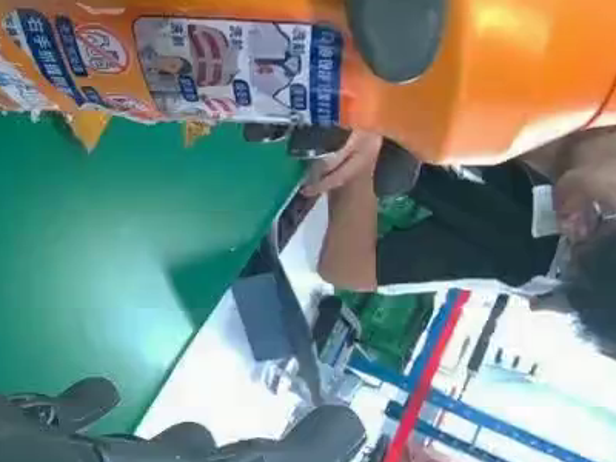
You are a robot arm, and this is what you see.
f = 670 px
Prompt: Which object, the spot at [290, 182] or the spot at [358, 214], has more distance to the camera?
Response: The spot at [358, 214]

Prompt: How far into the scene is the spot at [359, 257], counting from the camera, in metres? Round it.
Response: Approximately 1.01 m

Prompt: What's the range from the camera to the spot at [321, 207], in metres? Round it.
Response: Approximately 0.95 m

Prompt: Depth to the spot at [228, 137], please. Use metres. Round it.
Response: Approximately 0.62 m

